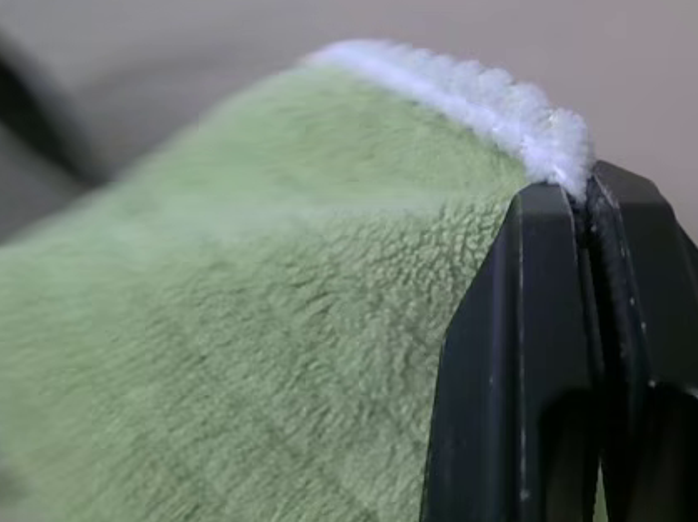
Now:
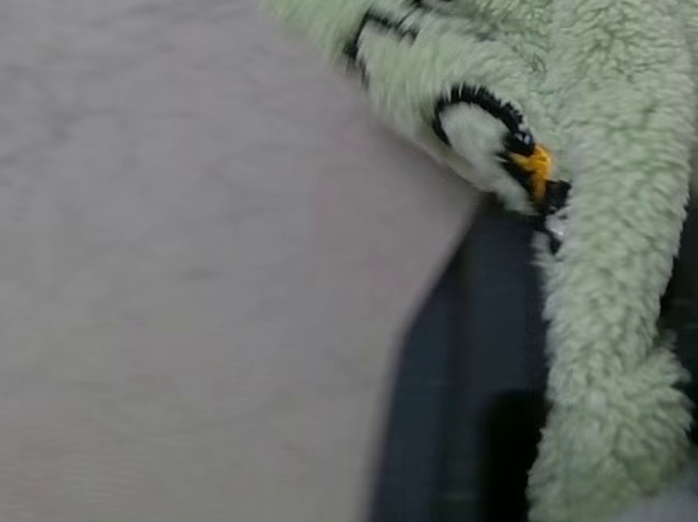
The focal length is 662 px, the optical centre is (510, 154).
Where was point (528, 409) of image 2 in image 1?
on the gripper
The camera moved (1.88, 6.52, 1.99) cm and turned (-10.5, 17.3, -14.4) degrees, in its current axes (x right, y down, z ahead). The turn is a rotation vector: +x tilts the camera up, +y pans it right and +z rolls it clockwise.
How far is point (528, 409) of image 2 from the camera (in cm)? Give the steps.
Match in image 1: it moves with the camera, so can't triangulate
Depth: about 5.5 cm
